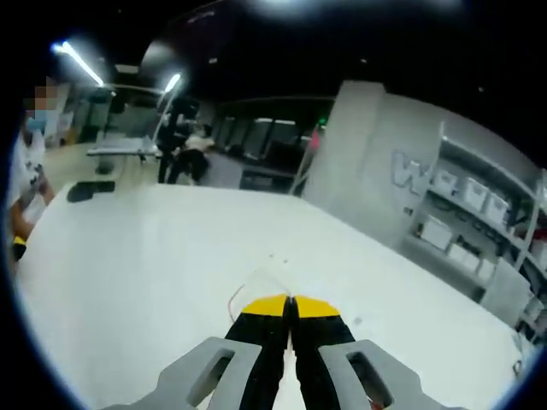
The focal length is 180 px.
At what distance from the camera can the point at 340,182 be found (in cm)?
255.9

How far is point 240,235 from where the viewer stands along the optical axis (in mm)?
436

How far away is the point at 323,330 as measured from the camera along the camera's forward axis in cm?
6.7

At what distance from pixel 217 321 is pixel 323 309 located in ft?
0.60

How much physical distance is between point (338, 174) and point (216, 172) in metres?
1.78

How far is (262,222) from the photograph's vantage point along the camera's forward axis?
0.56m

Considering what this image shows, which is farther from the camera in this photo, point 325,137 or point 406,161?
point 325,137

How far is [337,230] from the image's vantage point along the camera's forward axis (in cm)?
73.6

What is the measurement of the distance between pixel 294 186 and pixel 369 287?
252.4cm

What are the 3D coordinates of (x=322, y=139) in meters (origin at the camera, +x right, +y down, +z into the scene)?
(0.594, -1.161, 2.675)

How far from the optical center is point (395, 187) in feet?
7.12

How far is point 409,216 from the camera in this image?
203.4 centimetres

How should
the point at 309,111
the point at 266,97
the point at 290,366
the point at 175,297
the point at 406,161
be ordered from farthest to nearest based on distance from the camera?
the point at 266,97
the point at 309,111
the point at 406,161
the point at 175,297
the point at 290,366

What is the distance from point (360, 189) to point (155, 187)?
250.3 centimetres

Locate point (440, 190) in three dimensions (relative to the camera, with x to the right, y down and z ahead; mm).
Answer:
(1623, -237, 1366)

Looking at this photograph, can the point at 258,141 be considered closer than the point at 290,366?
No

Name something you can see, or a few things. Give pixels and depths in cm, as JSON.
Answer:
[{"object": "bag", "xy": [261, 282], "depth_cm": 30.7}, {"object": "table", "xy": [154, 256], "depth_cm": 24.9}, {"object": "person", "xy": [196, 161], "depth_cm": 252.2}]

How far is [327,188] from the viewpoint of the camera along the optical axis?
267.5cm
